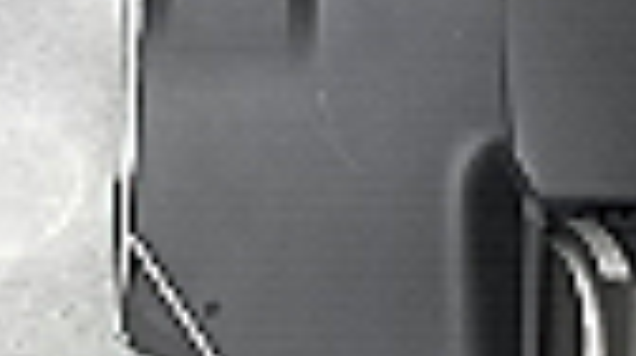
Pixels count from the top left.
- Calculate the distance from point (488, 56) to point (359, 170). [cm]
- ~11.4 cm
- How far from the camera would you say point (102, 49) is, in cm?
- ~70.9 cm
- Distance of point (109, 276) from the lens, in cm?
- ~71.7 cm
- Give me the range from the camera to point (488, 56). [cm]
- ~43.8 cm
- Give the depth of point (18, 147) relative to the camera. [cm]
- ~70.7 cm
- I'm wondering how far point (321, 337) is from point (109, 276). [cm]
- ~37.2 cm
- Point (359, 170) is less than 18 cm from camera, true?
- No
